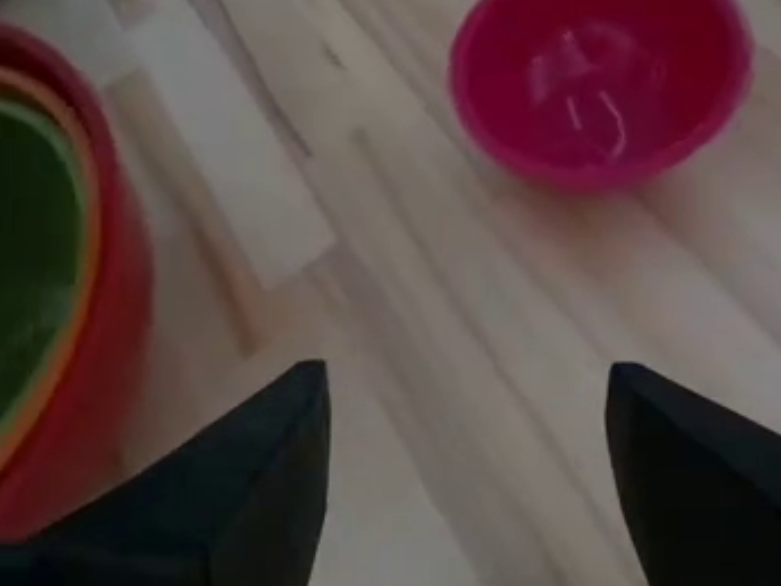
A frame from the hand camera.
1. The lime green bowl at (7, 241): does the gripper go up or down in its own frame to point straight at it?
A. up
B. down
B.
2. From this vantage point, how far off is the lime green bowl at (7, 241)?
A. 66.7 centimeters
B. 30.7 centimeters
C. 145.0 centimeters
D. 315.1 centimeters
B.
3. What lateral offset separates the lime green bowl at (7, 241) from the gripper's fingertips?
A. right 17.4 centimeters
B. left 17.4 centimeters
B.
